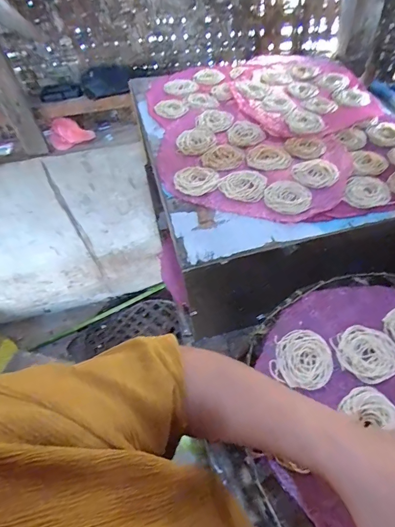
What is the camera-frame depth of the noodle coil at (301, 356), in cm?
43.3
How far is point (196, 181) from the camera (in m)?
0.596
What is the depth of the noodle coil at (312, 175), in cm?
60.9
